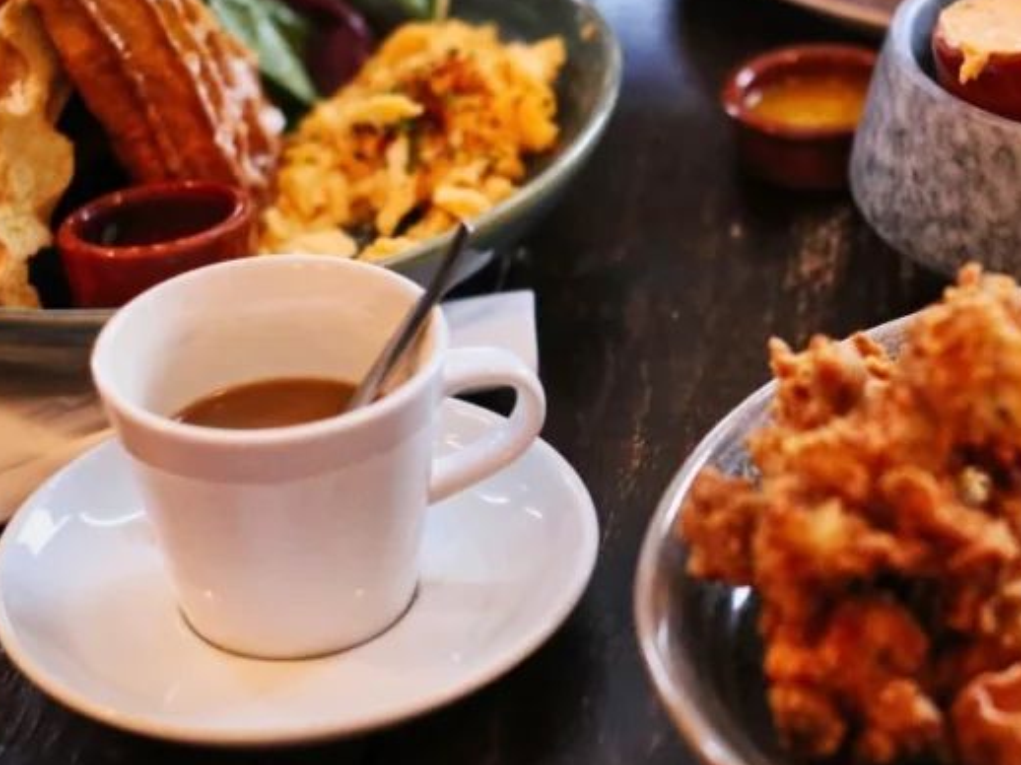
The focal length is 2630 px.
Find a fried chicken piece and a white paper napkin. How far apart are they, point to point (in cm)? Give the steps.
Fried chicken piece: pixel (895, 521), depth ≈ 58.2 cm
White paper napkin: pixel (73, 420), depth ≈ 76.7 cm
Difference across the image ≈ 23.1 cm
Depth difference = 76.7 - 58.2 = 18.5 cm
Distance = sqrt(difference across the image^2 + depth difference^2) = sqrt(23.1^2 + 18.5^2) = 29.6 cm
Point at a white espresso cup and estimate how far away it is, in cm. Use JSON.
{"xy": [296, 482], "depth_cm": 63.1}
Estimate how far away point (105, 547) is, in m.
0.70
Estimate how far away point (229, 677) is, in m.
0.66
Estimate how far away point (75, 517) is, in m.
0.71
